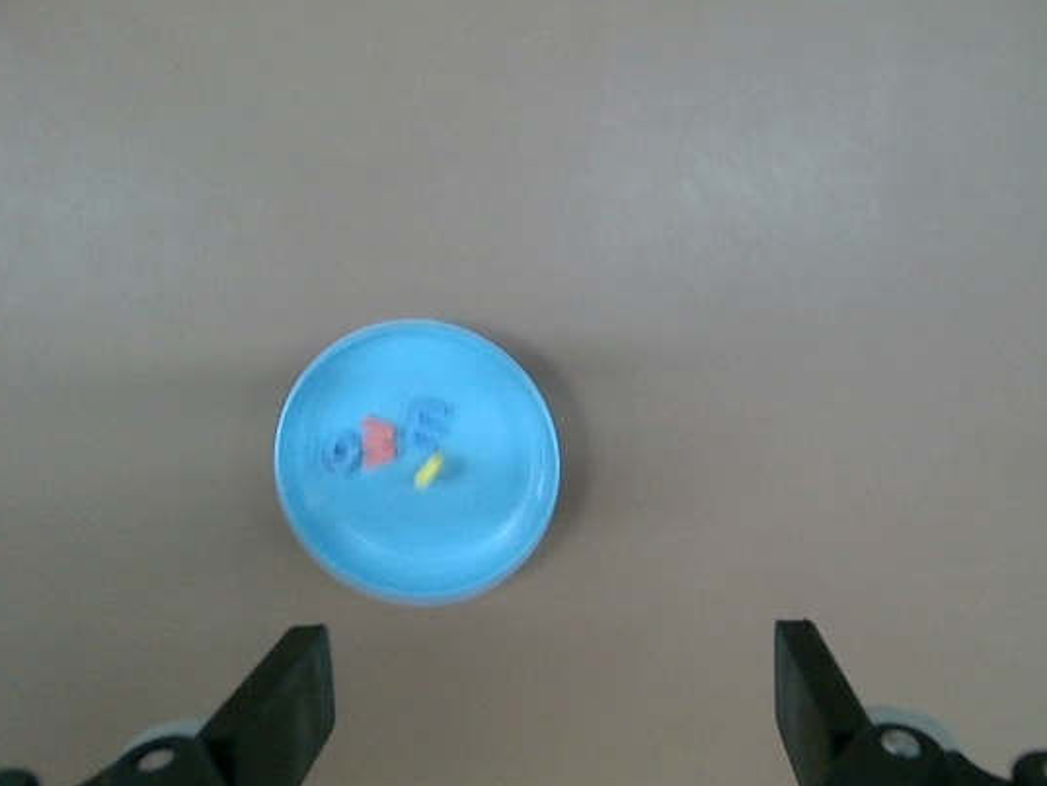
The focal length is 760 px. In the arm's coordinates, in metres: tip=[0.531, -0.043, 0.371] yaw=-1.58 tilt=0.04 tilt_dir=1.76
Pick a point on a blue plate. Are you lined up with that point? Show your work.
Blue plate: pixel (416, 437)
Going straight down, the gripper lands at: (604, 377)
Gap right in the image ≈ -0.133 m
Gap up in the image ≈ -0.040 m
Image right, in the arm's axes = (cos(yaw), sin(yaw)) = (cos(-1.58), sin(-1.58)) = (-0.009, -1.000)
Image up, in the arm's axes = (-sin(yaw), cos(yaw)) = (1.000, -0.009)
Move = gap right × image right + gap up × image up = -0.133 × (-0.009, -1.000) + (-0.040) × (1.000, -0.009) = (-0.039, 0.133) m
New position = tip + move = (0.531, -0.043) + (-0.039, 0.133) = (0.492, 0.090) m
Length of the move = √((-0.039)² + 0.133²) = 0.139 m
Lined up (within 0.02 m)? 0.139 ≥ 0.02, so no
